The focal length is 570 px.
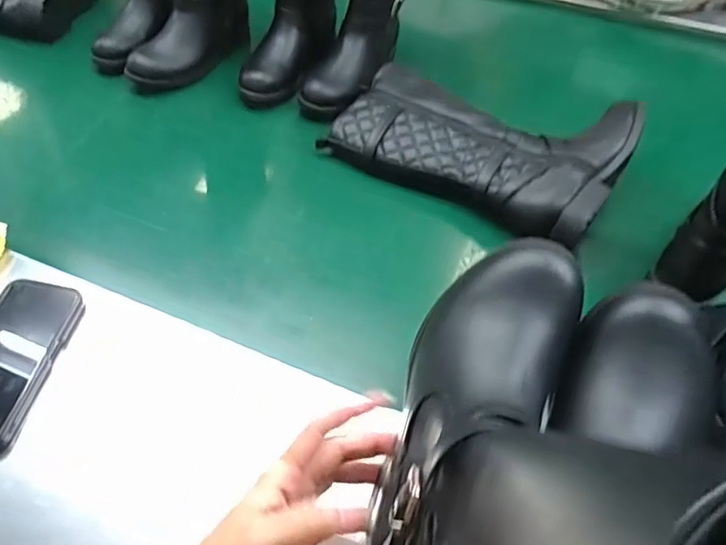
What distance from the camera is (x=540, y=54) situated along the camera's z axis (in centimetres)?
154.0

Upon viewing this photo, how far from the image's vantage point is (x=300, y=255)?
0.643 meters

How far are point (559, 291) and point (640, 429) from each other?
83 millimetres

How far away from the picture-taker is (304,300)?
602 mm

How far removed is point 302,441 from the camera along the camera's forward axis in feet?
1.102

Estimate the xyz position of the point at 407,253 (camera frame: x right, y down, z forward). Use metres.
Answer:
(0.046, -0.021, 0.644)

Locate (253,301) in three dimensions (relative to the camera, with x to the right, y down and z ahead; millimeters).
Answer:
(-119, 31, 600)

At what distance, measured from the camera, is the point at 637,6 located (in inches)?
39.47

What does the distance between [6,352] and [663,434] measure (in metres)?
0.501

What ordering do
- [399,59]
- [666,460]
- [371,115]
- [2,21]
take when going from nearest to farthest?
[666,460] → [371,115] → [2,21] → [399,59]

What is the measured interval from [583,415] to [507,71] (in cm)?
143.7

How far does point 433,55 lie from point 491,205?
3.711 feet

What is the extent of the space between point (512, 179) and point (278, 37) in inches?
15.34

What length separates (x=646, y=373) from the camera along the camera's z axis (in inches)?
13.40

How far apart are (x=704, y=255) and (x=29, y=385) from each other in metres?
0.630

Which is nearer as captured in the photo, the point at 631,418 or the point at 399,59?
the point at 631,418

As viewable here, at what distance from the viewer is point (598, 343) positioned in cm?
35.2

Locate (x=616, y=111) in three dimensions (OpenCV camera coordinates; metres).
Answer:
(0.295, -0.191, 0.715)

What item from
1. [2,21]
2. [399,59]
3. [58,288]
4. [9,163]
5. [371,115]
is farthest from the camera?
[399,59]

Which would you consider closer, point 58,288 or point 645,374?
point 645,374

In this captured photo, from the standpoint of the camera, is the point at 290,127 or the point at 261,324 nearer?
the point at 261,324

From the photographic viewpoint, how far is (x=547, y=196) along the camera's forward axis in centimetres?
65.1

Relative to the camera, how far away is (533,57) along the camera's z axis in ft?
5.101
